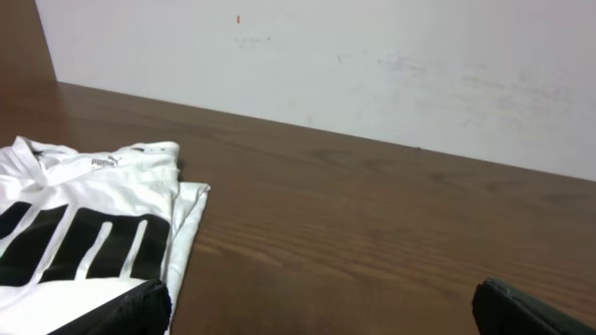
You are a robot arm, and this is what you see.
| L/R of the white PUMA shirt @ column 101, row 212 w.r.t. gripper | left |
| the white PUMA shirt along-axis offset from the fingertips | 19cm |
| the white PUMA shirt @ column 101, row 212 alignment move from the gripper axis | left 21cm, down 9cm |
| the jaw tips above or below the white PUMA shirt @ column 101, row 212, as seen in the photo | below |
